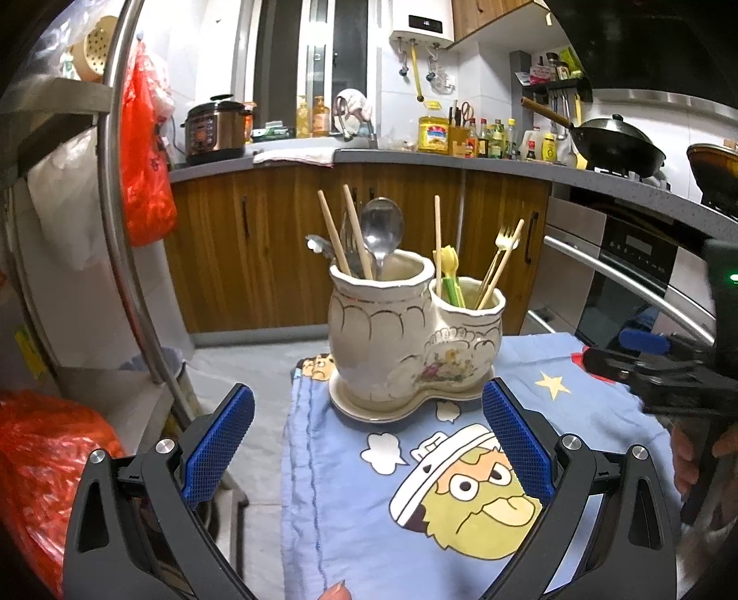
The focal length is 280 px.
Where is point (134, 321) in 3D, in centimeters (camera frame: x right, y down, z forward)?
(-32.5, 2.2, 29.4)

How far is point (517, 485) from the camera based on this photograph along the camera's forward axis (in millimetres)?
191

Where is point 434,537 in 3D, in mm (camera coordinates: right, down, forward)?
(49, 176, 159)

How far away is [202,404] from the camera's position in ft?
2.864

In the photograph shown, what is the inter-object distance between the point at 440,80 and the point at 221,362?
1.867 metres

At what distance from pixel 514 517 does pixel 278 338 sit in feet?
3.830

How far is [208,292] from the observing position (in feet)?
3.389

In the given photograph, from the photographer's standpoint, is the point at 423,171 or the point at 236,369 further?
the point at 236,369

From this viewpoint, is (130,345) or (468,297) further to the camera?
(130,345)

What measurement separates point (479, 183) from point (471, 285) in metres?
0.801

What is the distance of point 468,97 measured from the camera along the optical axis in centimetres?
119.1

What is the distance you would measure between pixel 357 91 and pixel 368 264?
1.293m

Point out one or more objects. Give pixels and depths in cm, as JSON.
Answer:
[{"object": "metal spoon", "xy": [381, 229], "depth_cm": 24.0}, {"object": "blue cartoon cloth", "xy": [415, 508], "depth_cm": 18.4}, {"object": "cream ceramic utensil holder", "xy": [406, 342], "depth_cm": 21.4}, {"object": "gold fork", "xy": [501, 245], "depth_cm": 28.2}, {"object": "yellow-green utensil", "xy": [450, 273], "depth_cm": 28.7}]

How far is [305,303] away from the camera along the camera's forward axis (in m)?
1.144

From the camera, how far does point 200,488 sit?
5.9cm

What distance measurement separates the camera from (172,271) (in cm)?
95.0

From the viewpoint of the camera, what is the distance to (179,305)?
1.022 metres

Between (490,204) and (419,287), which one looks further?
(490,204)
